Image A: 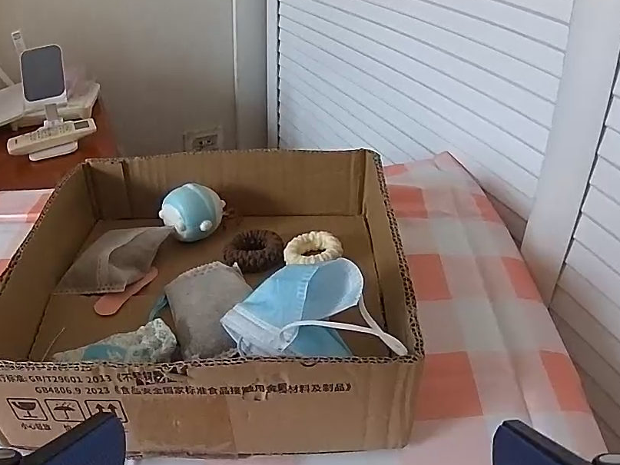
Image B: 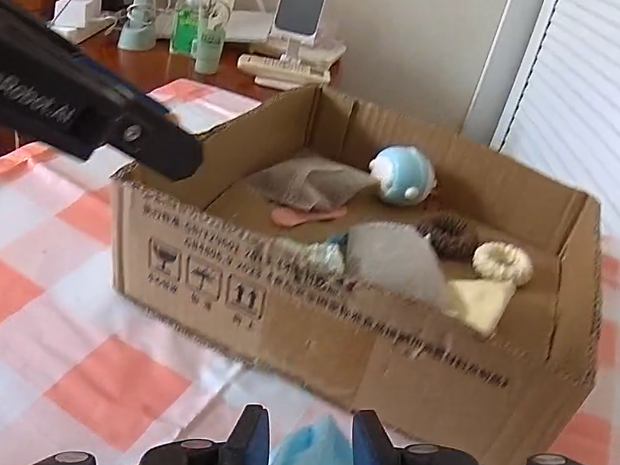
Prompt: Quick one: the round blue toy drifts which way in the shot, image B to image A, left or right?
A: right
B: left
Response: B

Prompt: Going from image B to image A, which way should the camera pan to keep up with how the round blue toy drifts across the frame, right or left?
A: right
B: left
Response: B

